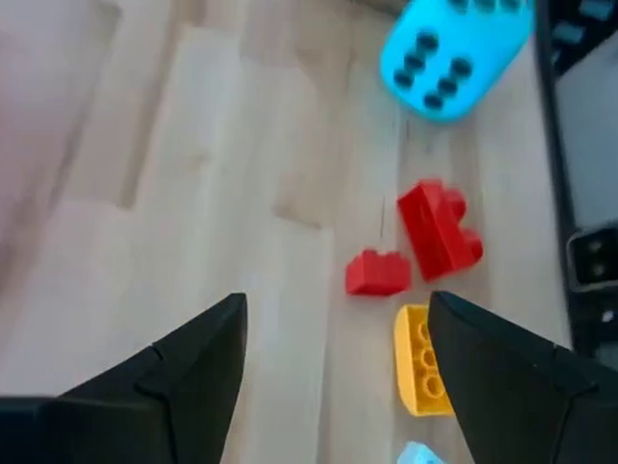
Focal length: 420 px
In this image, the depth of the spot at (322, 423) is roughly 244 millimeters.
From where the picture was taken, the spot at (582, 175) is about 367 millimeters away.
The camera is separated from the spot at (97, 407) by 43 millimeters.
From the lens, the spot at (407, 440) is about 253 millimeters away.
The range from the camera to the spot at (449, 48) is 281 millimeters.
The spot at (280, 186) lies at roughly 288 millimeters from the camera.
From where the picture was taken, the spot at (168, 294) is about 246 millimeters away.
